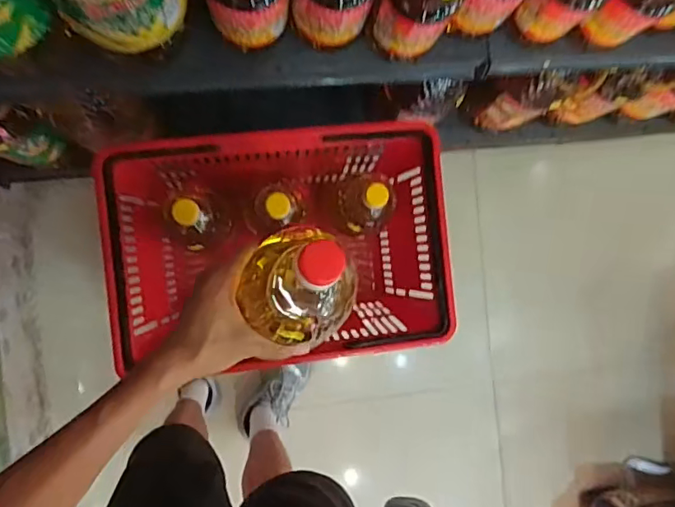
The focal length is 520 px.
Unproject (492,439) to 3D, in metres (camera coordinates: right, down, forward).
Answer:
(0.398, 0.477, 1.336)

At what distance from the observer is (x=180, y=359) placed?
0.42m

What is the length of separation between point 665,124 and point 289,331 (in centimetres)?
112.7

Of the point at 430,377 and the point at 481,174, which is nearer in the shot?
the point at 481,174

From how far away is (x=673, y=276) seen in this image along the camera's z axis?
4.442 ft

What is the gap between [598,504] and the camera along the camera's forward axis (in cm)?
129.5

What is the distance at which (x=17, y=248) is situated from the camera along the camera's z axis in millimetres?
1104

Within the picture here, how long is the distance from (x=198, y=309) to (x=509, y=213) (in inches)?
44.19

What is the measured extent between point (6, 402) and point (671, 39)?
1328 millimetres

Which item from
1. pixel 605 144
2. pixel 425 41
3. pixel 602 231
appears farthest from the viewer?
pixel 602 231

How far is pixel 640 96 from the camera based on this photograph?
0.96m

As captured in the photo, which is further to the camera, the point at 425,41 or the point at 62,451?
the point at 425,41

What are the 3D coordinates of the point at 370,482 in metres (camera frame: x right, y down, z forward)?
(0.096, 0.661, 1.502)

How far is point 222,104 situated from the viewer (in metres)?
1.12

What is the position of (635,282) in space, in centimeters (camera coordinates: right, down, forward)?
(81.6, 8.0, 142.2)

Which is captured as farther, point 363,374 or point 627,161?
point 363,374

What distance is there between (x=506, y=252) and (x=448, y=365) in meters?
0.35

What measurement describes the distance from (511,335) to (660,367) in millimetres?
419

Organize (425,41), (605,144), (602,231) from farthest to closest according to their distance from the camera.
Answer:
(602,231), (605,144), (425,41)

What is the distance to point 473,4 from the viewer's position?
67.5 centimetres

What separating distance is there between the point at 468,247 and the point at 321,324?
1.03m

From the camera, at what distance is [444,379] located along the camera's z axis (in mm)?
1427

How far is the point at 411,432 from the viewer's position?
1.47 meters
